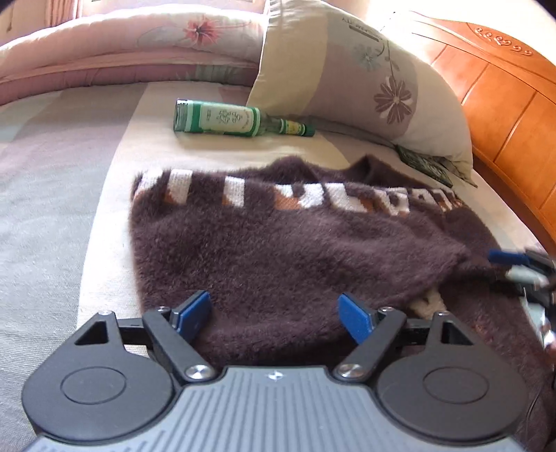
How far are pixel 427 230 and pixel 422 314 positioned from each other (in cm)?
12.5

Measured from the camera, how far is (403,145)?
565mm

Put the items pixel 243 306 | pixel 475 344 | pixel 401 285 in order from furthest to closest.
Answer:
pixel 401 285
pixel 243 306
pixel 475 344

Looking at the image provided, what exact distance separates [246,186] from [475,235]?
1.203 feet

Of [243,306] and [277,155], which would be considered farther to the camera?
[277,155]

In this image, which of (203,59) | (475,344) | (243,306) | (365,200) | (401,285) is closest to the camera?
(475,344)

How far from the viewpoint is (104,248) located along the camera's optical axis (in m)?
0.195

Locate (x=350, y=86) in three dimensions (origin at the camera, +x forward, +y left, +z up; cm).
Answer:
(44.8, -15.3, 29.7)

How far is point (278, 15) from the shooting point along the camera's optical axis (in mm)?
426

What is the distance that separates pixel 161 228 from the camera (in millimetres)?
189

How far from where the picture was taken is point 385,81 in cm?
45.8

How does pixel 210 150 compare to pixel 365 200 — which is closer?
pixel 365 200

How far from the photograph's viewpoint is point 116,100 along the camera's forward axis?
0.429m

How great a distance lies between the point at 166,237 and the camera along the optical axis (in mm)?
185

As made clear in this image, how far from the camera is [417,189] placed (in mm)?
377

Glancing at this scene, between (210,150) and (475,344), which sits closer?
(475,344)

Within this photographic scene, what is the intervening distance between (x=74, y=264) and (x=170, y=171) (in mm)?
128

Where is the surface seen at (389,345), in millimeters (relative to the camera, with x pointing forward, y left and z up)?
(70, -36, -36)

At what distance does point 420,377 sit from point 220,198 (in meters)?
0.212

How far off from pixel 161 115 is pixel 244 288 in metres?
0.384

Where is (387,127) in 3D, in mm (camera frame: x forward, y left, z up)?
(517, -259, 240)

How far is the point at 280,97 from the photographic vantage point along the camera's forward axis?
0.446 meters

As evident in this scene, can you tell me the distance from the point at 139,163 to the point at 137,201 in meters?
0.117
